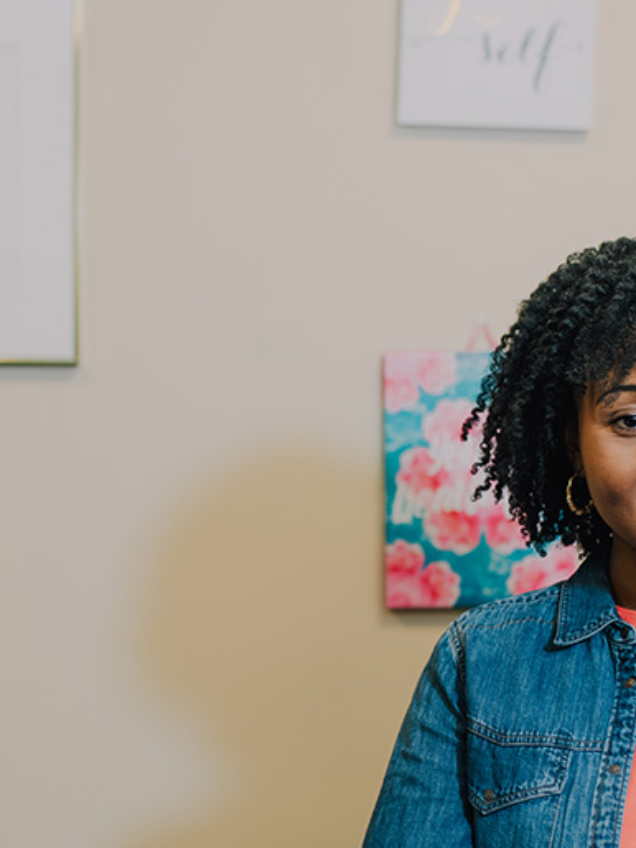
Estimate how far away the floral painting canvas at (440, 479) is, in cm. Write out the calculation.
Opposite edges: (480, 350), (480, 604)
True span ≈ 34.7 cm
Apparent span = 604 − 350 = 254 px
Focal length ≈ 1050 px
Distance from the camera = focal length × true span ÷ apparent span = 1050 × 34.7 ÷ 254 = 143.4 cm
